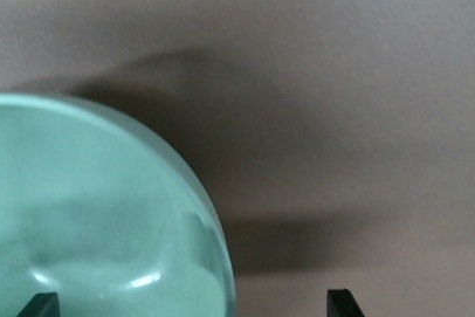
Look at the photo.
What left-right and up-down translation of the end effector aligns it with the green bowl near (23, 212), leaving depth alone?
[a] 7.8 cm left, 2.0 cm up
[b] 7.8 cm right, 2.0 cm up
[a]
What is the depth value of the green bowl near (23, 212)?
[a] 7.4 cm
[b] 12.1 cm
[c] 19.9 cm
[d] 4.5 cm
[c]
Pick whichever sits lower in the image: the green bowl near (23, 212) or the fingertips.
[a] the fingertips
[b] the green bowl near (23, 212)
[a]
